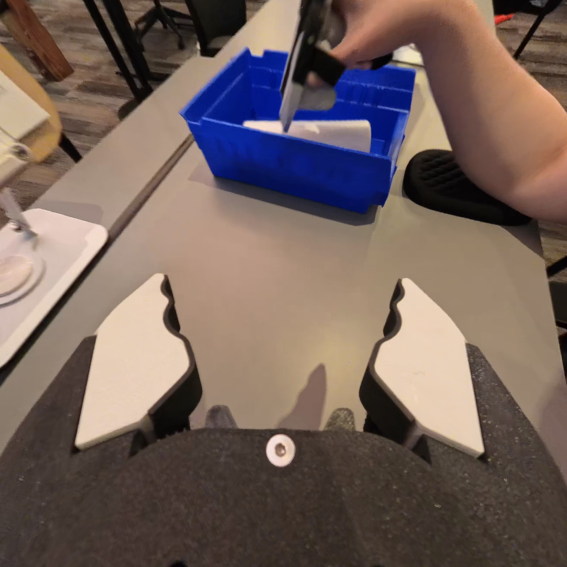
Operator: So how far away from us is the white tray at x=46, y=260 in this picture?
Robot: roughly 333 millimetres
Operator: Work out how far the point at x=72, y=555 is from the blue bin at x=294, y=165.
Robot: roughly 356 millimetres
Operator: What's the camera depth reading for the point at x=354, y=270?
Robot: roughly 318 millimetres
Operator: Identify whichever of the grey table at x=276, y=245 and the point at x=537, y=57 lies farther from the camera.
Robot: the point at x=537, y=57
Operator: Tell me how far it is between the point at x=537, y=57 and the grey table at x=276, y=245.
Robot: roughly 3197 millimetres
